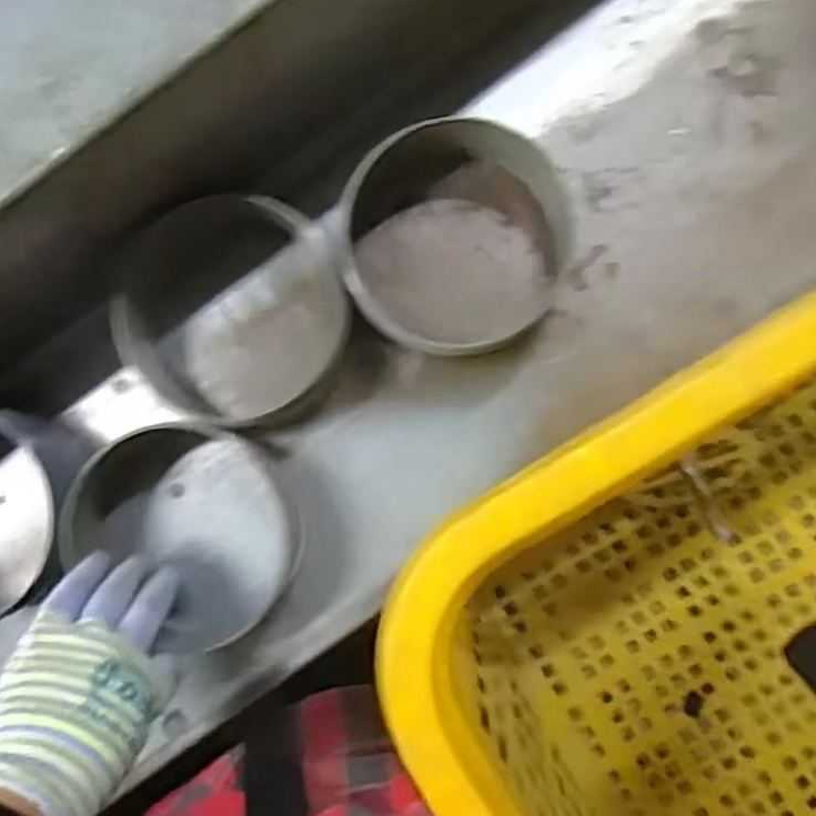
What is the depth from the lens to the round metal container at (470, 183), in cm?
50.9
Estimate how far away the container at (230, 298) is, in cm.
53.0
